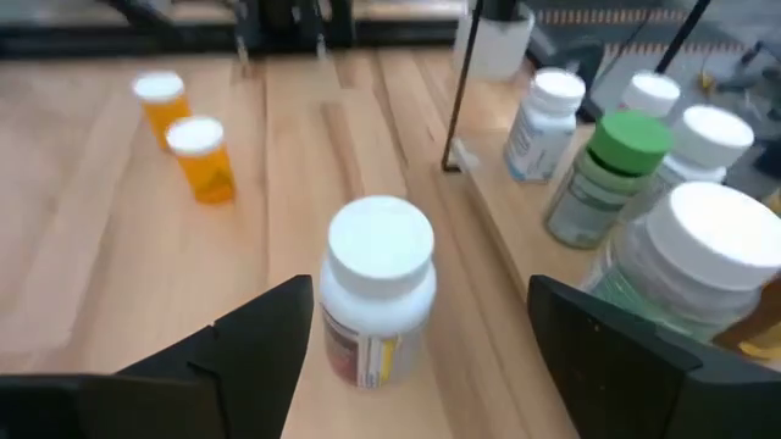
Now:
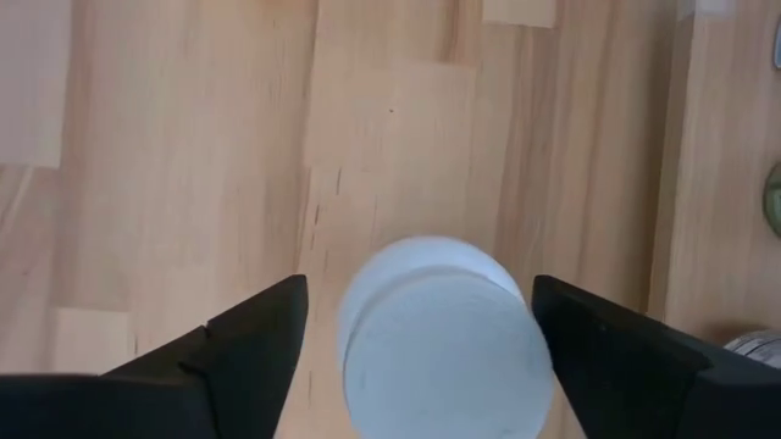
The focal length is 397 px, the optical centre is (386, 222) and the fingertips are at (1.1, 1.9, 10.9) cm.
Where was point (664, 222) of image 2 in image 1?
[505, 255]
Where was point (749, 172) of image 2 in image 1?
[532, 219]
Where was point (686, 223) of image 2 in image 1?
[514, 249]
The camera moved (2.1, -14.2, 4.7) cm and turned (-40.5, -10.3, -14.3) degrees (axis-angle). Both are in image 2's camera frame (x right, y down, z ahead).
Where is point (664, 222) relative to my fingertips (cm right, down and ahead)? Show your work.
Match in image 1: (505, 255)
Lens distortion: small
Corrected for the turn = (505, 255) rotated by (40.5, 10.3, 14.3) degrees = (651, -18)
Shift in y = -18 - 222 = -240 px
Pixels from centre = -18 - 222 = -240 px
Depth = (focal length * move down - pixels from centre * move ahead) / shift = (397 * (-14.2) - (-240) * 4.7) / (-240) = (-5637.4 - (-1128)) / (-240) = -4509.4 / (-240) = 18.8 cm
Right of the camera = (x - centre x) * depth / focal length = (664 - 386) * 18.8 / 397 = 13.2 cm
Down from the camera = (y - centre y) * depth / focal length = (222 - 222) * 18.8 / 397 = 0.0 cm
Offset = (right, down, depth) - fingertips = (13.2, 0.0, 18.8) - (1.1, 1.9, 10.9) = (12.1, -1.9, 7.9) cm
Would closing now pinch that exact spot? no
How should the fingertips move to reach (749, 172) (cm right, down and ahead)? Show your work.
Match in image 1: (532, 219)
Lens distortion: small
Corrected for the turn = (532, 219) rotated by (40.5, 10.3, 14.3) degrees = (719, -66)
Shift in y = -66 - 172 = -238 px
Pixels from centre = -66 - 222 = -288 px
Depth = (focal length * move down - pixels from centre * move ahead) / shift = (397 * (-14.2) - (-288) * 4.7) / (-238) = (-5637.4 - (-1353.6)) / (-238) = -4283.8 / (-238) = 18.0 cm
Right of the camera: about 16.7 cm
Down from the camera: about -2.3 cm
Offset = (right, down, depth) - fingertips = (16.7, -2.3, 18.0) - (1.1, 1.9, 10.9) = (15.6, -4.2, 7.1) cm
Would closing now pinch that exact spot? no
